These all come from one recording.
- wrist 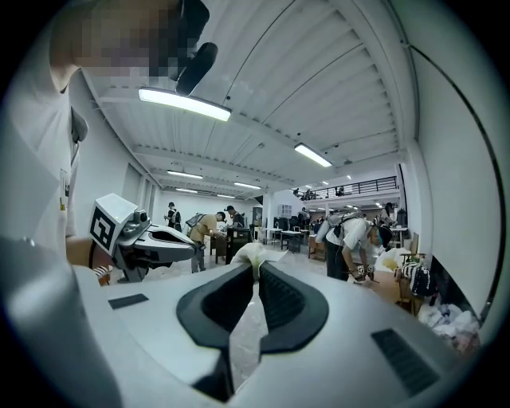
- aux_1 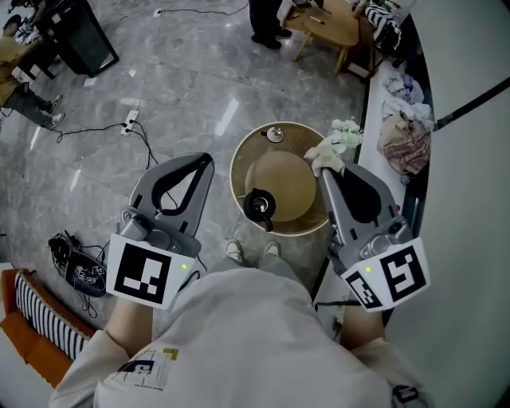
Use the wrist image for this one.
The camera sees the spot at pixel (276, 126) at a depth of 1.92 meters.
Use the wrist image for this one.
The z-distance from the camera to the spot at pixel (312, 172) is 3.79 meters.
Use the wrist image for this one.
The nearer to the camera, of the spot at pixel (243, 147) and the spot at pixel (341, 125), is the spot at pixel (341, 125).
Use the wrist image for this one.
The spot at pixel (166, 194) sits 4.44 meters from the camera.
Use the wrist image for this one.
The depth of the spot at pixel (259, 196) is 4.99 meters.
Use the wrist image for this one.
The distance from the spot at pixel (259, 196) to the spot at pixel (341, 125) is 3.78 meters.
